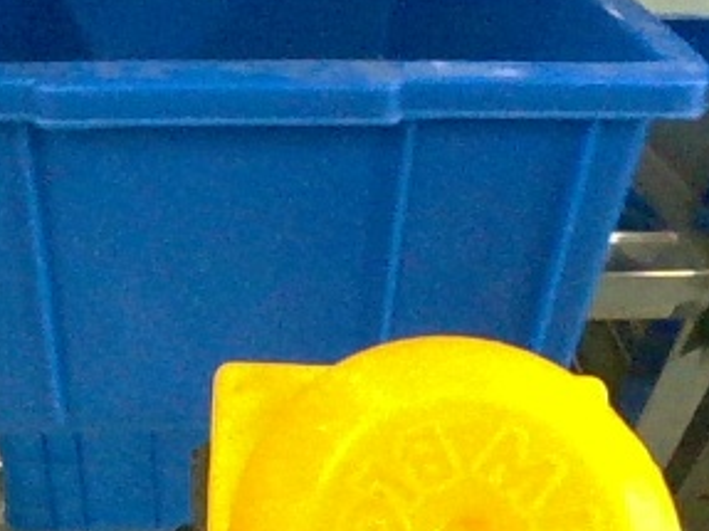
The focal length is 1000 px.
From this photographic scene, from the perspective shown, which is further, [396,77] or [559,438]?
[396,77]

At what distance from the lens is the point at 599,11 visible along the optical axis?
17.27 inches

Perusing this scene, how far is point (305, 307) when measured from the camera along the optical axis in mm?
404

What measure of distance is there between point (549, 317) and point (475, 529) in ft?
1.210

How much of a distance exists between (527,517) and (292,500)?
0.050 ft

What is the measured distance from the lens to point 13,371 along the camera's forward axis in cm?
40.2

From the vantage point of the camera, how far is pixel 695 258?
633 mm

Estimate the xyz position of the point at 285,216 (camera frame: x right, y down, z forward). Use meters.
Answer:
(-0.027, -0.018, 0.377)

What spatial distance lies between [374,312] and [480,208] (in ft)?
0.200

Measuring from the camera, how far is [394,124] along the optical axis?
0.360 metres

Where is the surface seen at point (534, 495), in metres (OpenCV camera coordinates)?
(0.012, 0.015, 0.065)

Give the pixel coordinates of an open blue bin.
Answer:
[203, 100]

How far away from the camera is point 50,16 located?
78.2 cm

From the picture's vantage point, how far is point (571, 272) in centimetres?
41.7

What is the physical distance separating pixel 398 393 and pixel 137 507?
0.897 meters

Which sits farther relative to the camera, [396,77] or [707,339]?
[707,339]

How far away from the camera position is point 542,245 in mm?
405

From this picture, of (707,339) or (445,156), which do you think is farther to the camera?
(707,339)
